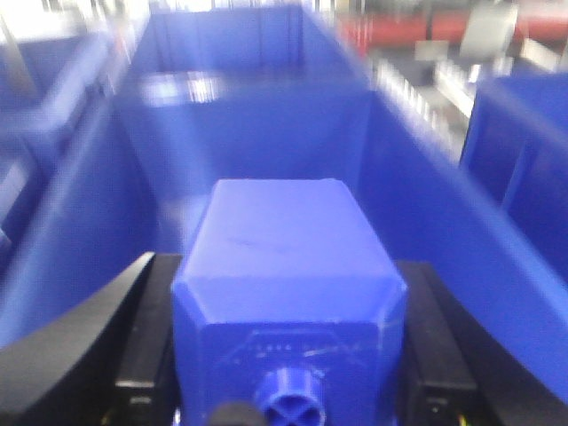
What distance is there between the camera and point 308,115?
55.0 cm

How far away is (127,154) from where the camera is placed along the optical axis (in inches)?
20.60

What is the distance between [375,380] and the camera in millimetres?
82

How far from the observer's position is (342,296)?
0.081 meters

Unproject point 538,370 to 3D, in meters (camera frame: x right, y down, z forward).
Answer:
(0.171, 0.115, 0.284)

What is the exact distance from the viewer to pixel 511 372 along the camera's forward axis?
7.5 cm

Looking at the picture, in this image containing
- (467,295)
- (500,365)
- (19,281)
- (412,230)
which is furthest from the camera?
(412,230)

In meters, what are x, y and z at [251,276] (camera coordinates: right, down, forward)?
(-0.004, 0.016, 0.084)

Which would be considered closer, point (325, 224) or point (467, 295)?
point (325, 224)

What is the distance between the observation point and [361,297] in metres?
0.081

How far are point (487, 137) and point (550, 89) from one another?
0.466 feet

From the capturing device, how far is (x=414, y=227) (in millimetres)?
446

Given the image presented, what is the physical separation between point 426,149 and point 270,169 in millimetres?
228

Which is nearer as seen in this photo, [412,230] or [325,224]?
[325,224]

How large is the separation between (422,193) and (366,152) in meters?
0.162

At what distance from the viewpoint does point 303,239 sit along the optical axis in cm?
9.9

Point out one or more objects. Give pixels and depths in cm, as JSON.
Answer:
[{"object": "small round stud", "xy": [291, 387], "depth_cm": 7.7}]

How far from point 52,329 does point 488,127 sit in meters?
0.559
